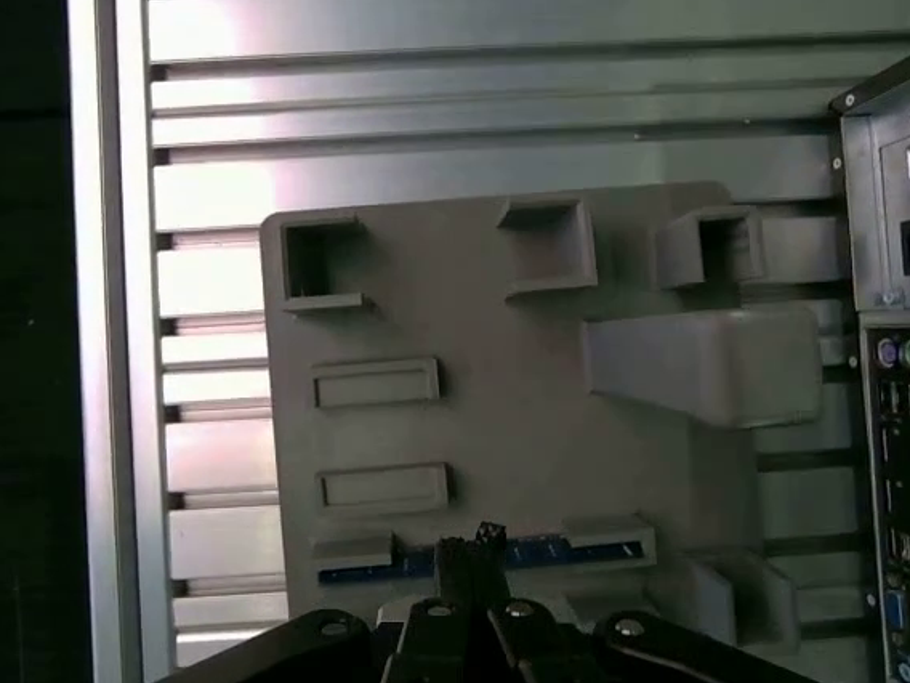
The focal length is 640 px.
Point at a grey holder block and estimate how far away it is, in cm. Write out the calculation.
Location: (723, 367)
Endpoints: (700, 311), (706, 422)
Span in pixels = √((706 − 700)² + (422 − 311)²) = 111 px
Real span ≈ 2.7 cm
Depth = focal length × real span / span in pixels = 640 × 2.7 / 111 = 15.6 cm
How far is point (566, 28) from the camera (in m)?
0.299
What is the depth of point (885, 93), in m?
0.265
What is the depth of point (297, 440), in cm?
28.3
